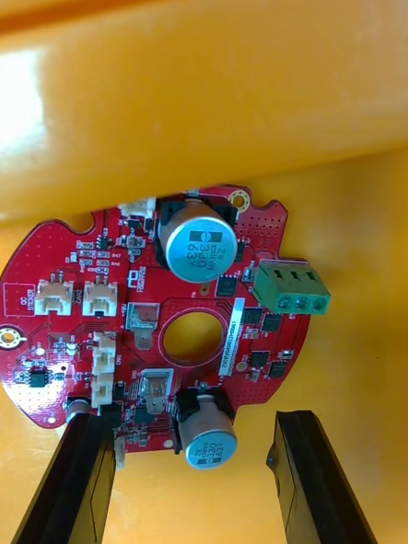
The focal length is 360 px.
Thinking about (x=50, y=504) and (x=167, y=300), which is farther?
(x=167, y=300)

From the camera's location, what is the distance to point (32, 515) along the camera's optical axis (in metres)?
0.071

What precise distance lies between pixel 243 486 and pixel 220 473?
0.013m

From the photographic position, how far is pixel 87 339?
9.9cm

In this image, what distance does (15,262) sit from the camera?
0.086 metres

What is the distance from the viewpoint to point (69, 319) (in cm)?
9.5

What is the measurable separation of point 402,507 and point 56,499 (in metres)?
0.158

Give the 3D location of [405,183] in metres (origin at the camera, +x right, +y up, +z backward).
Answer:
(0.056, 0.025, -0.100)

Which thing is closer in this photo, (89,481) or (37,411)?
(89,481)

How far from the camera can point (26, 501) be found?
0.478 feet

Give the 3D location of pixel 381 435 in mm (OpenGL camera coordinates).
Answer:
(69, -64, -144)

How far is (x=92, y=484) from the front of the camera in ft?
0.272

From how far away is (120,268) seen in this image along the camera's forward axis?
0.092 metres

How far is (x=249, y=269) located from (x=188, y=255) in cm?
2.9

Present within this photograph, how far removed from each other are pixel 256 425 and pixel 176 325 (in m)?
0.059

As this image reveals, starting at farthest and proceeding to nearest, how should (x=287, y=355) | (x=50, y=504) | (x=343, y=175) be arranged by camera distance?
(x=287, y=355) > (x=343, y=175) > (x=50, y=504)

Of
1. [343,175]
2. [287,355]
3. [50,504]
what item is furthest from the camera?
[287,355]

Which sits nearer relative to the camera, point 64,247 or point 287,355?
point 64,247

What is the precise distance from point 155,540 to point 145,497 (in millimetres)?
30

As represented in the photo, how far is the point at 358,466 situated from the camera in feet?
0.493

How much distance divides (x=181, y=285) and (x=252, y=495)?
0.108m

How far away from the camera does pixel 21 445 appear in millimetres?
132

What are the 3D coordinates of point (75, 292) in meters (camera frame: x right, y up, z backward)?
(-0.033, -0.005, -0.092)
